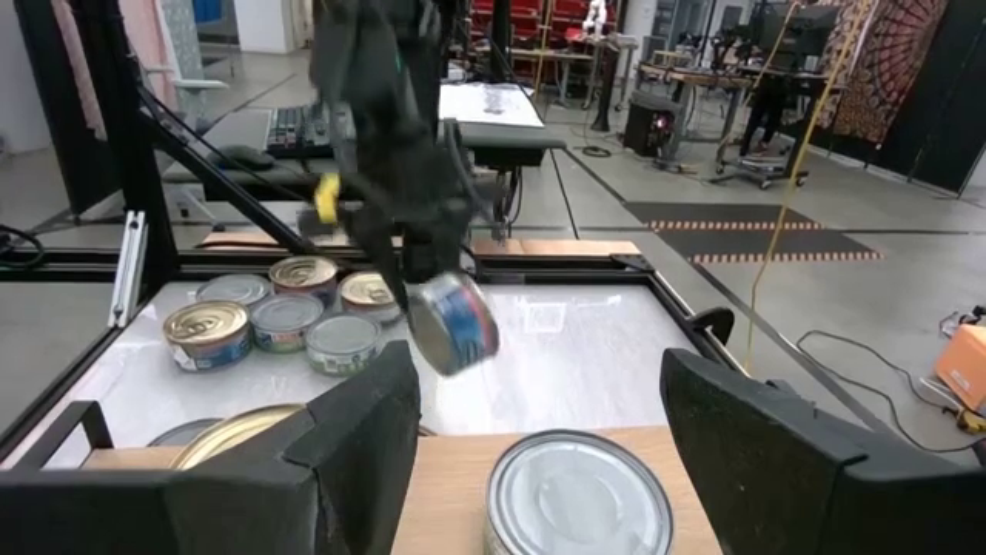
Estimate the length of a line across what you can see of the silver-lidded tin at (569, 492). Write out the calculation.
True span ≈ 7.8 cm
Opposite edges: (487, 492), (663, 492)
Apparent span = 663 − 487 = 176 px
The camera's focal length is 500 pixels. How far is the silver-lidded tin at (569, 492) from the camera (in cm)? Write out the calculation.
Depth = focal length × true span ÷ apparent span = 500 × 7.8 ÷ 176 = 22.2 cm
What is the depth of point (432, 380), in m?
0.581
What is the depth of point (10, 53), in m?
3.166
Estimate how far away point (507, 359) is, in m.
0.630
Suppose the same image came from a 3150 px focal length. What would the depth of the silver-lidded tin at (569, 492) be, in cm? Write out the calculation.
Depth = focal length × true span ÷ apparent span = 3150 × 7.8 ÷ 176 = 139.6 cm
